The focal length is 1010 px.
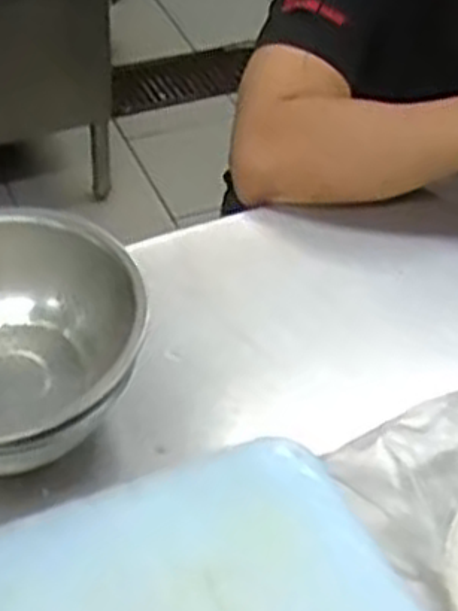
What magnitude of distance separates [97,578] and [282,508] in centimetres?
12.3

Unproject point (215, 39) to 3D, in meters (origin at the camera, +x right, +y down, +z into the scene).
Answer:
(-0.035, -0.689, 2.618)

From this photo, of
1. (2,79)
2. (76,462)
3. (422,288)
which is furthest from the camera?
(2,79)

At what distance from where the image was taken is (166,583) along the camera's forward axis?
62.1 centimetres

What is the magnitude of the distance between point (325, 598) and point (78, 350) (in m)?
0.250

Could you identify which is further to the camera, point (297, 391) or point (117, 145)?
point (117, 145)

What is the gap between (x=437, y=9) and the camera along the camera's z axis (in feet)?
3.331

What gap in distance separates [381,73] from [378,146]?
0.183m

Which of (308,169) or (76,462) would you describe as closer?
(76,462)

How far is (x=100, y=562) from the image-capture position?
0.625 meters

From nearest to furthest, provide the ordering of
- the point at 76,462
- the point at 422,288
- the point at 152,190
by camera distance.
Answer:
the point at 76,462, the point at 422,288, the point at 152,190

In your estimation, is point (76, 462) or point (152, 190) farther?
point (152, 190)

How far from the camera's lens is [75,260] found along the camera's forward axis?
0.705 metres

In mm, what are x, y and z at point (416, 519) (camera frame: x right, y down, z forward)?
(124, 141, 671)

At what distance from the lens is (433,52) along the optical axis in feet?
3.416

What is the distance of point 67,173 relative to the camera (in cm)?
211.5

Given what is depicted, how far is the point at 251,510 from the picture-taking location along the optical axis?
63.5 cm

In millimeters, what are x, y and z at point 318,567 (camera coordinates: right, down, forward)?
(55, 161, 623)

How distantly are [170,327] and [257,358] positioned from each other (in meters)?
0.073

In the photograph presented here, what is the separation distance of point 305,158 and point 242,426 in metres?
0.282

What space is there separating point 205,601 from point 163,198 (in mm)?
1658

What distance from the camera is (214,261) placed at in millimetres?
842

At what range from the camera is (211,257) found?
845 millimetres
